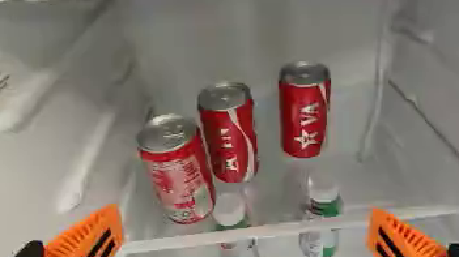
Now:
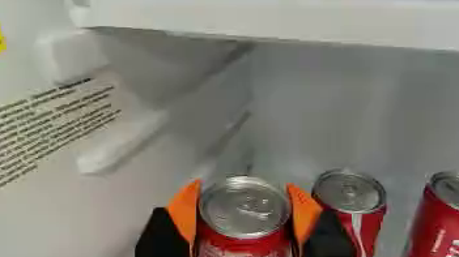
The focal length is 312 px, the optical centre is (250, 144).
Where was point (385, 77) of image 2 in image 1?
[238, 1]
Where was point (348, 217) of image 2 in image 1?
[226, 114]
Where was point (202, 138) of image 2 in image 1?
[94, 90]
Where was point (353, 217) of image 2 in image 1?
[229, 112]
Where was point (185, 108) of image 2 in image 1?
[68, 65]
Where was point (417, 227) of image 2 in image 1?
[281, 110]
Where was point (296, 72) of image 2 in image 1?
[163, 13]
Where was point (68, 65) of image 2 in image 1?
out of view
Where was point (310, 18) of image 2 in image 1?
out of view
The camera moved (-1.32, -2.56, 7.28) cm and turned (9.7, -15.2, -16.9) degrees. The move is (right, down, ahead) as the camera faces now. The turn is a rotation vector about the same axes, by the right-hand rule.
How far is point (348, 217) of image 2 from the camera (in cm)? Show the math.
Same point in image 1: (226, 114)
Lens distortion: small
With the camera's turn undone = (226, 114) rotated by (-9.7, 15.2, 16.9) degrees = (311, 173)
Parallax in y = 173 - 217 = -44 px
Pixels from centre = 173 - 144 = 29 px
Depth = (focal length · move down - pixels from centre · move ahead) / parallax = (312 · (-2.56) - 29 · 7.28) / (-44) = (-798.72 - 211.12) / (-44) = -1009.84 / (-44) = 23.0 cm
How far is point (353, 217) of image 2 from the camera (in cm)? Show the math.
Same point in image 1: (229, 112)
Lens distortion: small
With the camera's turn undone = (229, 112) rotated by (-9.7, 15.2, 16.9) degrees = (314, 172)
Parallax in y = 172 - 217 = -45 px
Pixels from centre = 172 - 144 = 28 px
Depth = (focal length · move down - pixels from centre · move ahead) / parallax = (312 · (-2.56) - 28 · 7.28) / (-45) = (-798.72 - 203.84) / (-45) = -1002.56 / (-45) = 22.3 cm
